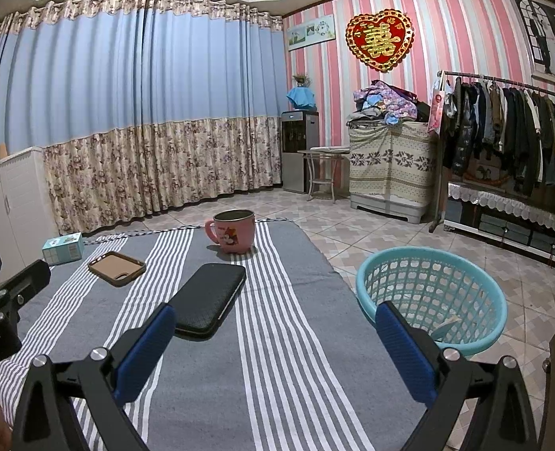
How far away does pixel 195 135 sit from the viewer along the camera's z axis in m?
2.422

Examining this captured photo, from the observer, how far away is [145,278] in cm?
36.9

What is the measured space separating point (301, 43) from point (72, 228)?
3.435 meters

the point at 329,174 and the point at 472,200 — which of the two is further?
the point at 329,174

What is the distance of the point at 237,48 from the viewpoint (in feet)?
7.819

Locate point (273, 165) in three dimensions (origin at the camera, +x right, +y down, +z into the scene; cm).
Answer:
(-4.8, -78.4, 313.1)

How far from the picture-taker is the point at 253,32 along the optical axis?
7.961ft

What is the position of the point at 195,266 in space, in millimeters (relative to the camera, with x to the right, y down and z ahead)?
(-145, 72, 410)

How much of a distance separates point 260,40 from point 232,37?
0.429m

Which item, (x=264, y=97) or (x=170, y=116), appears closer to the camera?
(x=170, y=116)

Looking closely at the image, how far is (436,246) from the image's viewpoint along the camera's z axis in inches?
57.47

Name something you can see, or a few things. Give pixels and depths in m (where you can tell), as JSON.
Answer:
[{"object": "teal plastic basket", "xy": [432, 288], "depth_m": 0.400}, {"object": "clothes rack", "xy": [519, 130]}]

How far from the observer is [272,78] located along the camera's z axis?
279.7 centimetres

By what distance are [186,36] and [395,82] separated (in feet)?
7.479

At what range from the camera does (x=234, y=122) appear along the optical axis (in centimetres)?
266.1

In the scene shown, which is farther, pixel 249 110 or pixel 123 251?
pixel 249 110

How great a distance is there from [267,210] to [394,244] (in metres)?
1.241

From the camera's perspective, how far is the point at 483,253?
129.0 centimetres
